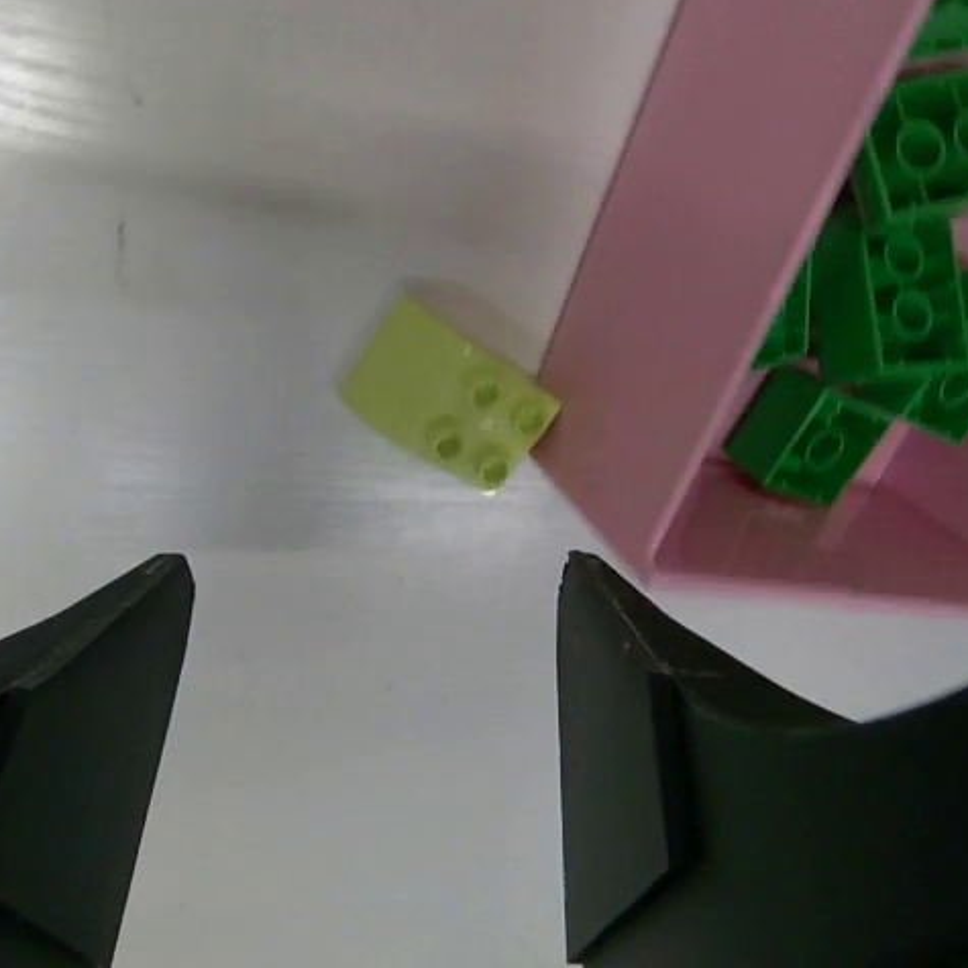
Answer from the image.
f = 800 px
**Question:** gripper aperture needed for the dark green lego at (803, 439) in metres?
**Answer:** about 0.037m

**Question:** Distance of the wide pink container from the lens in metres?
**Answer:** about 0.155m

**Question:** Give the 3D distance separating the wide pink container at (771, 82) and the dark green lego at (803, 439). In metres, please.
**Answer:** about 0.113m

